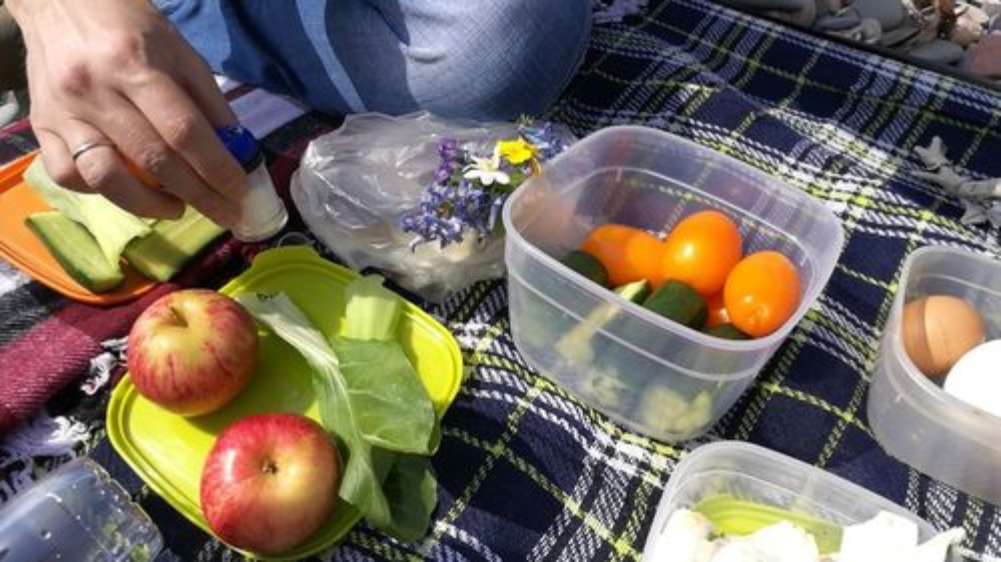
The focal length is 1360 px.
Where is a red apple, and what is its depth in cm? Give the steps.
Pixel: (269, 483)
Edge pixels: (219, 537), (321, 427)
Size in the image = √((321 − 219)² + (537 − 427)²) = 150 px
Real size ≈ 7.6 cm
Distance from the camera = focal length × real size / size in the image = 1360 × 7.6 / 150 = 68.9 cm
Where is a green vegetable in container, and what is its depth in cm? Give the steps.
Pixel: (367, 403)
Edge pixels: (285, 295), (421, 535)
Size in the image = √((421 − 285)² + (535 − 295)²) = 276 px
Real size ≈ 14.8 cm
Distance from the camera = focal length × real size / size in the image = 1360 × 14.8 / 276 = 72.9 cm
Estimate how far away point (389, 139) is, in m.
0.867
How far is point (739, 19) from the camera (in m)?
1.086
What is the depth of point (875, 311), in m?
0.852
